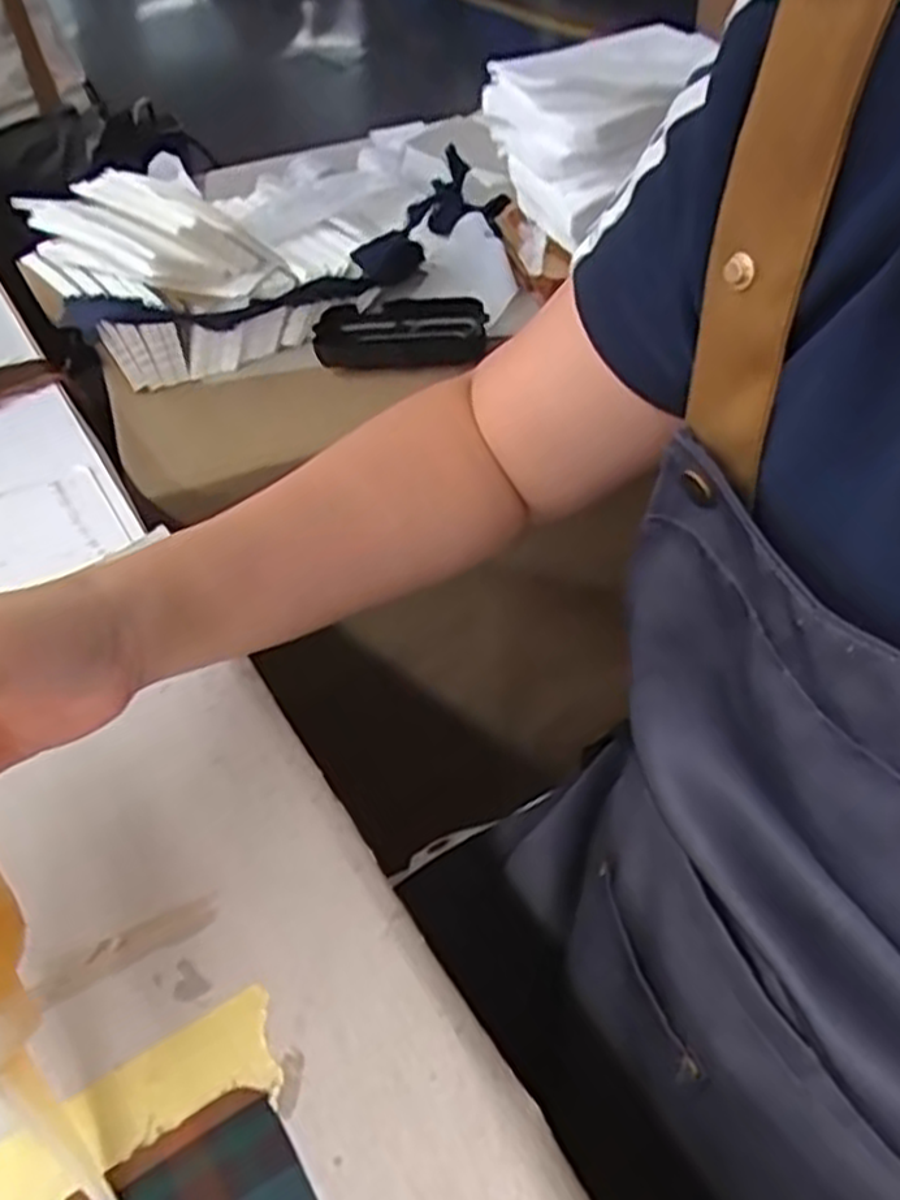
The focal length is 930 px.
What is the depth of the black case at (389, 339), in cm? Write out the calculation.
Edge pixels: (312, 339), (487, 335)
Real size ~ 11.7 cm
Apparent size = sqrt((487 - 312)**2 + (339 - 335)**2) = 175 px
Depth = focal length * real size / apparent size = 930 * 11.7 / 175 = 62.2 cm
